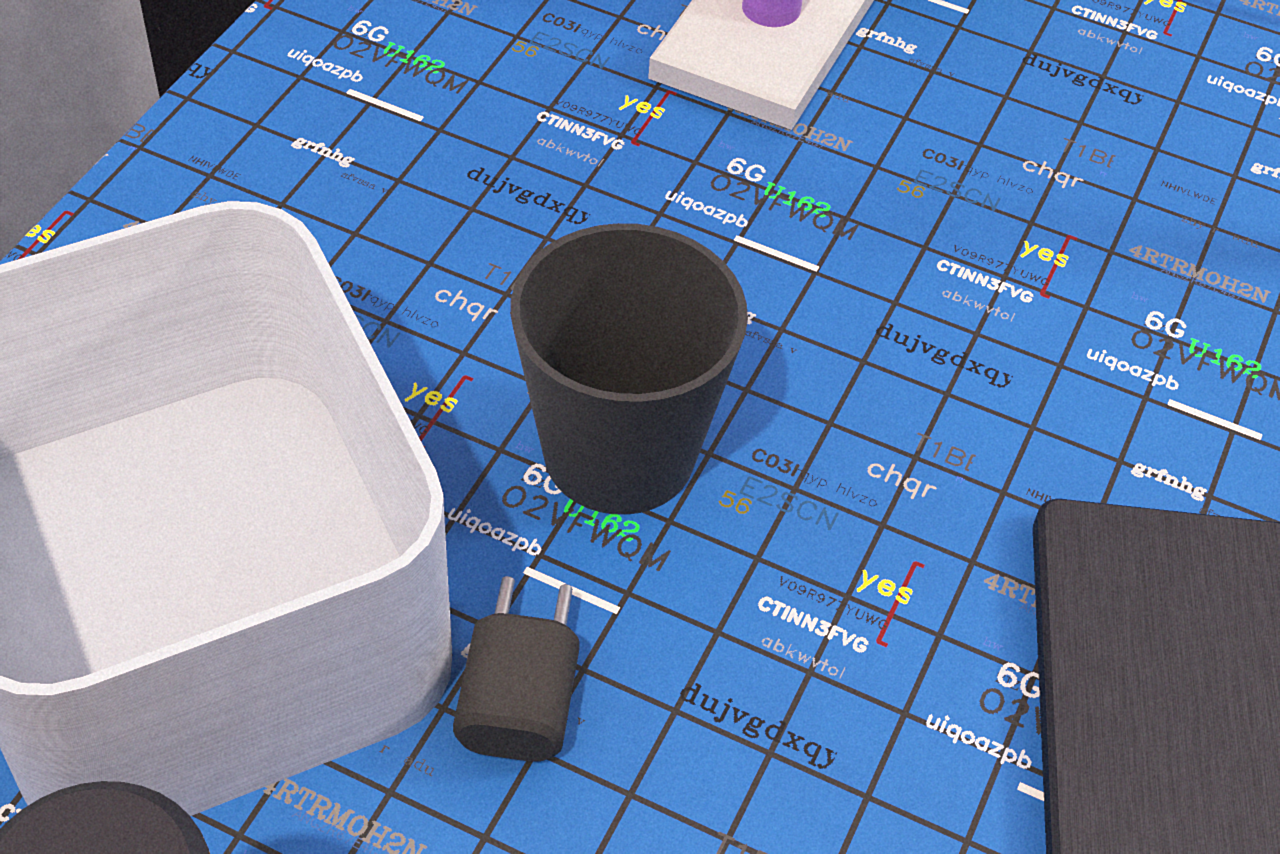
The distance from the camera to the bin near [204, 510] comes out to 24 inches.
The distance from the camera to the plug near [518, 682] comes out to 22 inches.
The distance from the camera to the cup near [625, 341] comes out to 25 inches.
